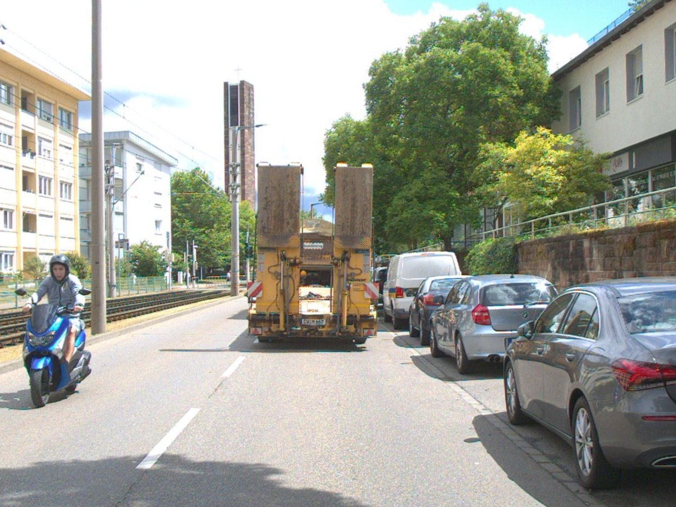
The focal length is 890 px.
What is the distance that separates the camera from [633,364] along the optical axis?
582cm

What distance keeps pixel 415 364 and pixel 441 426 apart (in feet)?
19.3

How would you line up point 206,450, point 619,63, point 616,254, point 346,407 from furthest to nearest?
point 619,63
point 616,254
point 346,407
point 206,450

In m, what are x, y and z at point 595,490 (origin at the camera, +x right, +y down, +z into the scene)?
(1.83, 1.61, 6.36)

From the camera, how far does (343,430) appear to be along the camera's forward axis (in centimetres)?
871

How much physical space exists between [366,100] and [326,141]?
7.16 feet

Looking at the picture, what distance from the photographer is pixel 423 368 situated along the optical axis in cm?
1435

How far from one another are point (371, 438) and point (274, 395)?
293 centimetres

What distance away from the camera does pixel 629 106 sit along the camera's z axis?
24.3 meters

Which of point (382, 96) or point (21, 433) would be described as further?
point (382, 96)

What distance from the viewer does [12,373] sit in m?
12.9

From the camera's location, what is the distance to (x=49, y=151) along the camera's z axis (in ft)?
214

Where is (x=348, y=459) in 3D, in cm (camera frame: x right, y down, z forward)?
(9, 162, 735)

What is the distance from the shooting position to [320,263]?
28019 millimetres

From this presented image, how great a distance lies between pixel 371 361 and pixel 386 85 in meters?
17.8

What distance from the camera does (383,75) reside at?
2962 cm

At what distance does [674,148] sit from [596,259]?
341 inches

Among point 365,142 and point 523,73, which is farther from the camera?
point 365,142

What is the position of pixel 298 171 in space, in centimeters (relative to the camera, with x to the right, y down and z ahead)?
(-75, -148, 1694)

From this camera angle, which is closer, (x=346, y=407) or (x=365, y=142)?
(x=346, y=407)

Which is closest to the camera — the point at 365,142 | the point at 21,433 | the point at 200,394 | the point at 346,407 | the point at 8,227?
the point at 21,433

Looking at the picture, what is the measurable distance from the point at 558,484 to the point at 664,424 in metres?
1.22

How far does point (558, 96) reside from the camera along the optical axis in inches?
1148
